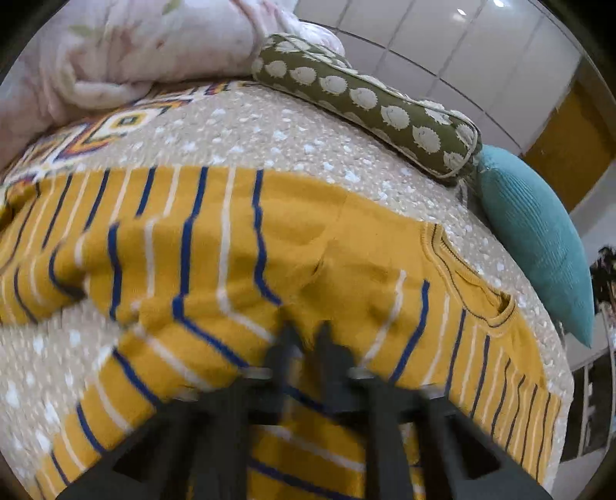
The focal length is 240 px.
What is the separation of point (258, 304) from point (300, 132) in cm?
23.4

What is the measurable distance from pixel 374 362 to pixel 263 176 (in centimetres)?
15.5

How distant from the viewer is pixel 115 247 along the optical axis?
9.9 centimetres

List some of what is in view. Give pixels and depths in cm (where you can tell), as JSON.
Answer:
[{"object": "teal pillow", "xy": [535, 239]}, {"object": "green dotted bolster", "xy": [366, 104], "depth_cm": 27.0}, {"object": "sweater", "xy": [216, 246], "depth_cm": 12.1}]

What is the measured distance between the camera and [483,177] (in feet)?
0.779

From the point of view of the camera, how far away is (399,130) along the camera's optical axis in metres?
0.269

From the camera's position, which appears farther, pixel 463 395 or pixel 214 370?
pixel 463 395

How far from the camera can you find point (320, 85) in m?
0.284

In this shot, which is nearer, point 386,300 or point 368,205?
point 386,300

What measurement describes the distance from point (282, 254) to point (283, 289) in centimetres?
2.1

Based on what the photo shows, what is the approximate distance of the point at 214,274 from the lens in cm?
11.9

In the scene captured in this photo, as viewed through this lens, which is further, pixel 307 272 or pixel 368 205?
pixel 368 205

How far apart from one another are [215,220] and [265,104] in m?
0.262

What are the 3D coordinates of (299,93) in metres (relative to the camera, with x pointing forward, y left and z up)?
(0.314, 0.007, 0.280)

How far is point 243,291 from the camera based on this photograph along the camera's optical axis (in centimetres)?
12.1

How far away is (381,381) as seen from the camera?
0.071m

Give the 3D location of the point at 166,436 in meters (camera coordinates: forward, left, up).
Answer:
(0.044, 0.038, -0.048)

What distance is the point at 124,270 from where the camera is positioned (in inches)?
4.07
